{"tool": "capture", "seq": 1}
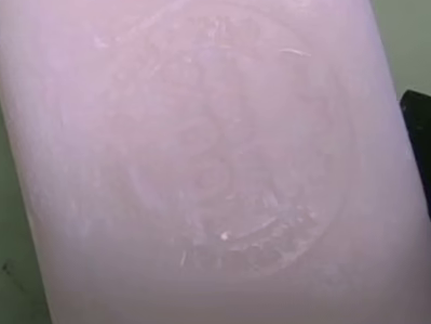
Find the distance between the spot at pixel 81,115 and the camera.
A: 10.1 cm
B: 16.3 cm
A
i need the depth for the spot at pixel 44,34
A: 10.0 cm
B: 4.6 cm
A
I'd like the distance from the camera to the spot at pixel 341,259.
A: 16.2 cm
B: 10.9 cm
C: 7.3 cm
B
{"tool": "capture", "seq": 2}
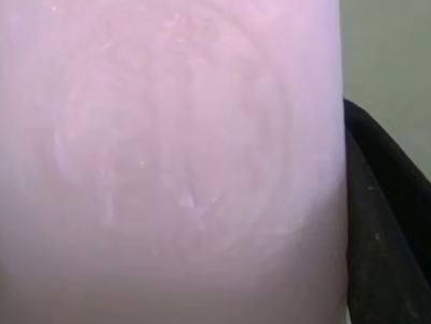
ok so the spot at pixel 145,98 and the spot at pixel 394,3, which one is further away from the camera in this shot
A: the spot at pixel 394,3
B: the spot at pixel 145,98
A
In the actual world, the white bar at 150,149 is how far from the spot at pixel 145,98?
0.8 cm
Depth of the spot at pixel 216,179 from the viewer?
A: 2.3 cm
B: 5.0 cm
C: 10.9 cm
C
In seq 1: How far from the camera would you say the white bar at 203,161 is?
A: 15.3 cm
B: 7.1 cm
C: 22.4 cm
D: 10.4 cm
D
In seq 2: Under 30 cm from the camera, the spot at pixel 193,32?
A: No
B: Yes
B
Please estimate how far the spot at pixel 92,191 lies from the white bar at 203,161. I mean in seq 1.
1.7 cm
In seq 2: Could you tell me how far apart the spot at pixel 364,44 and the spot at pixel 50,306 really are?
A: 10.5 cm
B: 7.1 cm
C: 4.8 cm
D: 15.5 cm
A
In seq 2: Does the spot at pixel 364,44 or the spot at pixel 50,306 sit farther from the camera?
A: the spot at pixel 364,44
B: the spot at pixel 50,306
A
